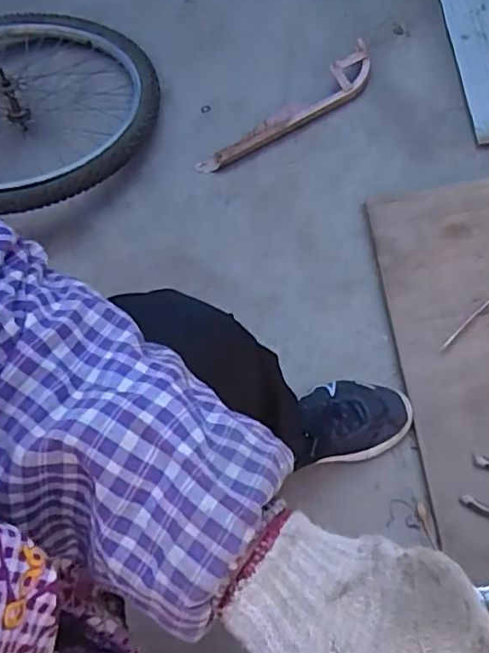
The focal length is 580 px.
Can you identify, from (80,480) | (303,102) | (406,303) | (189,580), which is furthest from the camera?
(303,102)

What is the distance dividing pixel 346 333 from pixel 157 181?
1.411ft

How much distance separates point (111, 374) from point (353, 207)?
2.295 feet

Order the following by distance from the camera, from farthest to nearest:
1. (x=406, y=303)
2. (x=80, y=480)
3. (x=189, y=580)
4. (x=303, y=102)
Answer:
(x=303, y=102)
(x=406, y=303)
(x=80, y=480)
(x=189, y=580)

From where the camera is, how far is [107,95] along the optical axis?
102.6 centimetres

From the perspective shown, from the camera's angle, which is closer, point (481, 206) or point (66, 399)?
point (66, 399)

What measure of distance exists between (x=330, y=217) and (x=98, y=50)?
0.57 meters

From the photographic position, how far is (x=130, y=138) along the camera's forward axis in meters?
0.97

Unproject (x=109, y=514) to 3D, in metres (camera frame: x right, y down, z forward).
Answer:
(-0.057, 0.080, 0.272)

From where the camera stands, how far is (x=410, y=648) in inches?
9.50

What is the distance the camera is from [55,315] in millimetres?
309

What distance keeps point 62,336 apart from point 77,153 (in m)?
0.82

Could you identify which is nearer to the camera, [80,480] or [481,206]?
[80,480]

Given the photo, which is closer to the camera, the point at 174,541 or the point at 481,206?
the point at 174,541

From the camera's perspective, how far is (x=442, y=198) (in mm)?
896

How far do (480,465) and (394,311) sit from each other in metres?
0.24

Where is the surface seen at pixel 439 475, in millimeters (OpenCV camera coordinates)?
(260, 196, 774)

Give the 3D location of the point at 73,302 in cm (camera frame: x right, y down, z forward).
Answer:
(-8.9, -1.4, 31.6)

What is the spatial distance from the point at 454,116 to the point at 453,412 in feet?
1.73

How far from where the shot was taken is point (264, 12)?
3.734 ft

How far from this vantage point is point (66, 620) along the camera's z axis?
16.86 inches

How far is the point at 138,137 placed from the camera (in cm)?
97.1

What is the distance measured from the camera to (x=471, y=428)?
0.78 metres
